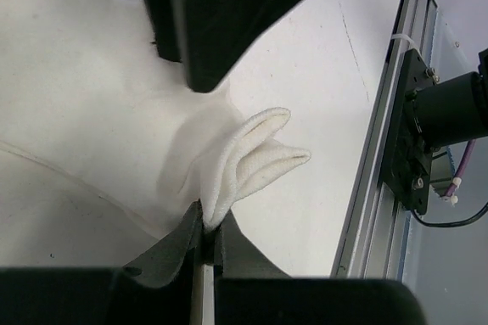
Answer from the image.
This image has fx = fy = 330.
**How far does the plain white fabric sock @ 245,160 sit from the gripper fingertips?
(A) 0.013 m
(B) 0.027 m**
(B)

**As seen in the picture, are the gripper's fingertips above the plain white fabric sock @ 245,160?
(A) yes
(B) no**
(B)

